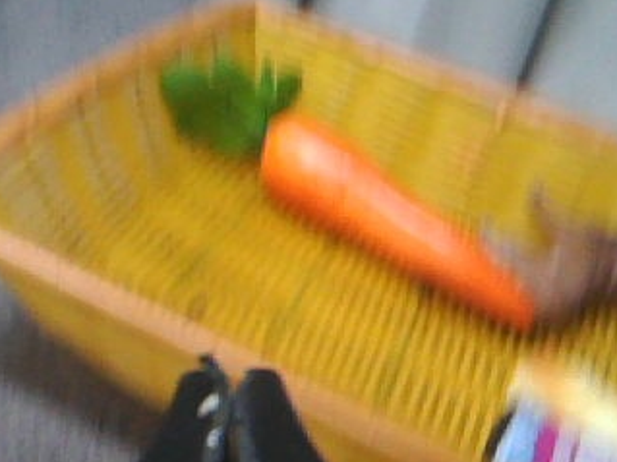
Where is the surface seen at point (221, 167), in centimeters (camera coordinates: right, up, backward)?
(-4.2, 3.1, -45.4)

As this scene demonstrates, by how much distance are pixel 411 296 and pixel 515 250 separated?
49 millimetres

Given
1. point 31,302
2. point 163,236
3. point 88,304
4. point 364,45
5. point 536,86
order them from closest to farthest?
point 88,304 < point 31,302 < point 163,236 < point 364,45 < point 536,86

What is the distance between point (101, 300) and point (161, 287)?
0.326ft

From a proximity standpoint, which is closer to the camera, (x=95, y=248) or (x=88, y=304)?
(x=88, y=304)

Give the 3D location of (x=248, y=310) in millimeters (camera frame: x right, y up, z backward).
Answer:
(-24, -31, -372)

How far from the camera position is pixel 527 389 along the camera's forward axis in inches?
13.73

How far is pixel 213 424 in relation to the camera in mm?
97

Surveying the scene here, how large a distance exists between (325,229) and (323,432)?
19.4 centimetres

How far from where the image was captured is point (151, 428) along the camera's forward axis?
0.319 metres

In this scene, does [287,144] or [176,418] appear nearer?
[176,418]

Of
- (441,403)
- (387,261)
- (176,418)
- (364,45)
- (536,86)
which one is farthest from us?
(536,86)

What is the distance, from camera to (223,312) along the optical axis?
366 millimetres

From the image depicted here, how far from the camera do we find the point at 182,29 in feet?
1.457

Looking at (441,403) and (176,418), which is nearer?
(176,418)

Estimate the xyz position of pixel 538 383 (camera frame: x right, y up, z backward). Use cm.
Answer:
(8.1, -5.4, -34.9)

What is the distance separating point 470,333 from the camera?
0.408m

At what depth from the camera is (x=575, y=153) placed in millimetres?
471

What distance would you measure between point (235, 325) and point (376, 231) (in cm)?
8.4

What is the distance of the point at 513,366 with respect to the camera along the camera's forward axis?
39.8 cm

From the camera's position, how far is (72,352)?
33.6 centimetres

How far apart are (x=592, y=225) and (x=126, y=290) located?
22.0cm

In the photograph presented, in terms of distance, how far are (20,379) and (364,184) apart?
17.2 centimetres
